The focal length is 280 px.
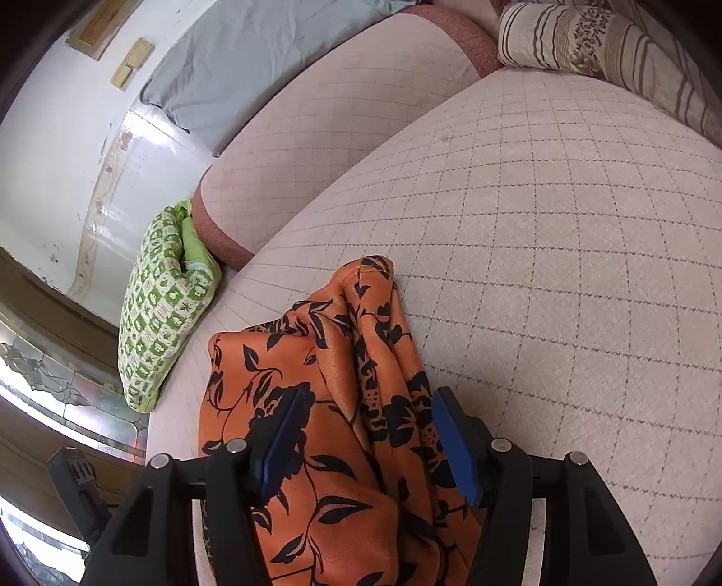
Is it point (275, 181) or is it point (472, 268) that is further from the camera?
point (275, 181)

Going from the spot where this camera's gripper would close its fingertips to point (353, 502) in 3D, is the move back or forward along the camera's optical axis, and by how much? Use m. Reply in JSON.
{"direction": "back", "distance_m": 0.023}

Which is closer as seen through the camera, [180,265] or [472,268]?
[472,268]

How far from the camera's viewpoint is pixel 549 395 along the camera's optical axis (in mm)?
125

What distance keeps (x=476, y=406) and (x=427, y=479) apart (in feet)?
0.188

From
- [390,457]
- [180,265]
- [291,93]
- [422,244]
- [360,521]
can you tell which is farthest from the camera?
[180,265]

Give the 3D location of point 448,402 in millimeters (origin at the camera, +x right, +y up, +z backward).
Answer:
(32, -34, -101)

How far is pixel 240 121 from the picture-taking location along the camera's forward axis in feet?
1.589

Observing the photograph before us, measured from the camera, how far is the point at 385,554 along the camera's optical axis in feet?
0.272

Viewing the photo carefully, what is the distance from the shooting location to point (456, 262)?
0.694ft

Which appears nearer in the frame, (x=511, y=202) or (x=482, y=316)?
(x=482, y=316)

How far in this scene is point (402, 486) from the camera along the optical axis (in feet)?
0.372

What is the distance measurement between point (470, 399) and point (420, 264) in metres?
0.126

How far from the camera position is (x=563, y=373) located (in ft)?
0.409

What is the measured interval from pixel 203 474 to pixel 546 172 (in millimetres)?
300

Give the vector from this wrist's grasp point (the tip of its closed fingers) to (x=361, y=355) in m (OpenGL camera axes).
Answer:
(-0.004, 0.013, -0.034)

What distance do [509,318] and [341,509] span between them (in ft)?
0.485

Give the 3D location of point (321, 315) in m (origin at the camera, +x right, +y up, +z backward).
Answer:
(-0.030, 0.001, -0.182)

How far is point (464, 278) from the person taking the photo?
20.0cm

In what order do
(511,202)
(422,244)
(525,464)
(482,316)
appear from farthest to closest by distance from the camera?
(422,244)
(511,202)
(482,316)
(525,464)

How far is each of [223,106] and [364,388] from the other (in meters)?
0.699

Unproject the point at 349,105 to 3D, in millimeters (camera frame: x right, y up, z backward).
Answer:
(-32, 391, -404)

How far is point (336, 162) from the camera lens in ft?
1.553

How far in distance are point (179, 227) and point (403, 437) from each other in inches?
32.00

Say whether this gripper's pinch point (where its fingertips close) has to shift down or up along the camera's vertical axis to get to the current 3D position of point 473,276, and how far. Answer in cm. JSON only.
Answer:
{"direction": "up", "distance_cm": 6.6}

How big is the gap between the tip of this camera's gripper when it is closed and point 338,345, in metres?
0.046

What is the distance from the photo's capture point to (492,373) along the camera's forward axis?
15.5 cm
